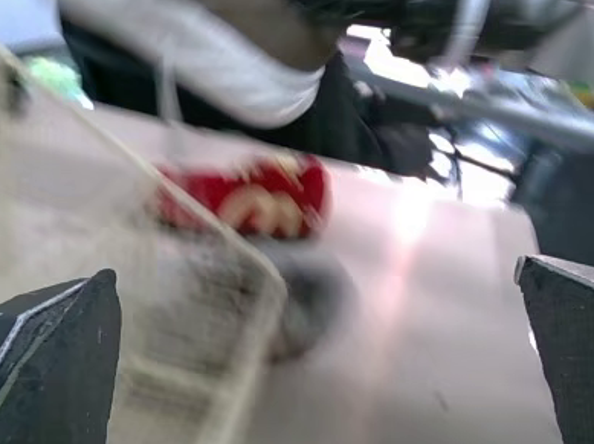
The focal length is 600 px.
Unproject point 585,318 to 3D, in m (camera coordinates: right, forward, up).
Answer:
(0.039, 0.084, -0.013)

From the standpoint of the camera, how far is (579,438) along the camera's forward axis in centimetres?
8.4

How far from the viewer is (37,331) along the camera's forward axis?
2.73 inches

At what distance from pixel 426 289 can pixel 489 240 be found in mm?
131

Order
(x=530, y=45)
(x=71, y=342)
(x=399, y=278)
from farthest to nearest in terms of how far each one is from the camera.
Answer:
1. (x=399, y=278)
2. (x=530, y=45)
3. (x=71, y=342)

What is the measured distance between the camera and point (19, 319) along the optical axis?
2.79 inches

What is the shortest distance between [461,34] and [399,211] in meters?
0.295

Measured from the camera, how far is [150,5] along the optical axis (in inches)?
13.37

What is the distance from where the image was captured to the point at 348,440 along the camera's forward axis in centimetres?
33.1

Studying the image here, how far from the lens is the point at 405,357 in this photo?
0.406 m

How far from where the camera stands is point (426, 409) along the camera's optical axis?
0.365 meters

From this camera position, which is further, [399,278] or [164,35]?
[399,278]

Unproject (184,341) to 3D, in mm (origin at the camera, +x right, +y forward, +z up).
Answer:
(-69, 364, -73)

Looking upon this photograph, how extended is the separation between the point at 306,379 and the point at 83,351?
0.302 meters

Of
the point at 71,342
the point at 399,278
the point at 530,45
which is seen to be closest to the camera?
the point at 71,342

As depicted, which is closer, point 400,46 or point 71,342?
point 71,342

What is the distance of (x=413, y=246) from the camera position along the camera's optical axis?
0.557m

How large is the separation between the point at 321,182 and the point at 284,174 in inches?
1.47

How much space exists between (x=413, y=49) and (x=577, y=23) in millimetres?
85

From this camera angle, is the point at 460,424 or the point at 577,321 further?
the point at 460,424

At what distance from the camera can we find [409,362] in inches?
15.88

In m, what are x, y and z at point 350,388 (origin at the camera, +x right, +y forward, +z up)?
(0.033, 0.369, -0.102)

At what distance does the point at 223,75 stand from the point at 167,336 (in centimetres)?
16.0
